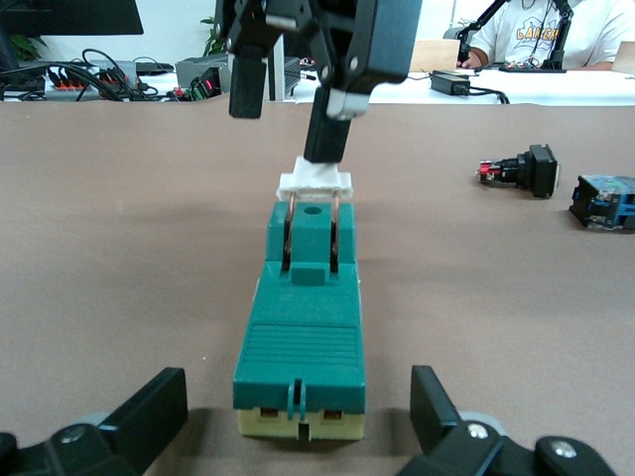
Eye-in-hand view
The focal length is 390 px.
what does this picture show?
a robot gripper is over a table with a teal and cream electrical-looking part held by a white piece, with a couple of small components off to the right and a person at a desk in the background.
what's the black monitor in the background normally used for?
it's normally used for showing what's on a computer.
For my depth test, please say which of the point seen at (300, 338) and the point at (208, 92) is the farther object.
the point at (208, 92)
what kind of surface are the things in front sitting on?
they're on a plain brownish tabletop.
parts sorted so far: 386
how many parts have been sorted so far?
386 parts have been sorted so far.
